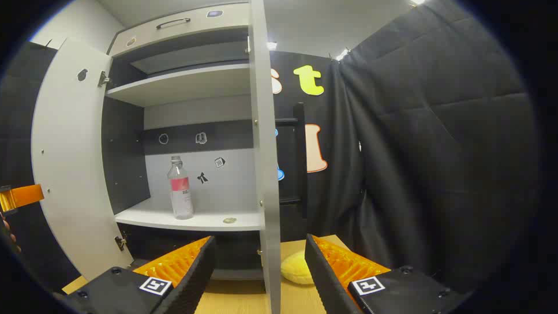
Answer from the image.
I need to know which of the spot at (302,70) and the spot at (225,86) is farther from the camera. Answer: spot at (302,70)
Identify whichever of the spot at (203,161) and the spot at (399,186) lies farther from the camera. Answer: spot at (399,186)
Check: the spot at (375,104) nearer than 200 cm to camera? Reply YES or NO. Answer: YES.
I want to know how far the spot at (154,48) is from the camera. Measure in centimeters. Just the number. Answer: 36.7
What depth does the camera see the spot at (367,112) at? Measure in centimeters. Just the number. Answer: 101.6
